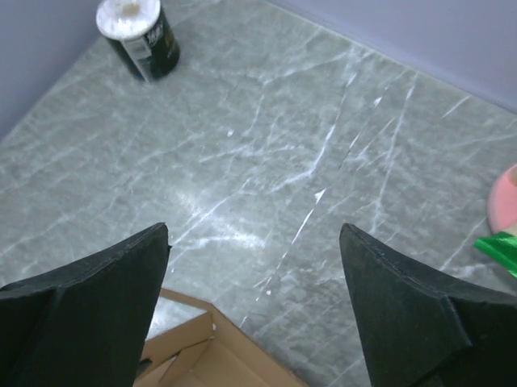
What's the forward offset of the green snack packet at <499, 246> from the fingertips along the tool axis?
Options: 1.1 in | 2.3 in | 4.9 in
4.9 in
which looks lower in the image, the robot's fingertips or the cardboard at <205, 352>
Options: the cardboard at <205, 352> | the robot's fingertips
the cardboard at <205, 352>
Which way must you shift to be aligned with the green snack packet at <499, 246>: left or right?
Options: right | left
right
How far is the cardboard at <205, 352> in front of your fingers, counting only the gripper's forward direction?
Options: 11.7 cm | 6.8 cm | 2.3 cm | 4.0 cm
2.3 cm
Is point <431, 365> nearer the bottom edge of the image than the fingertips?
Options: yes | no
yes
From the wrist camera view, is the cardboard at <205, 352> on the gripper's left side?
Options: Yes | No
Yes
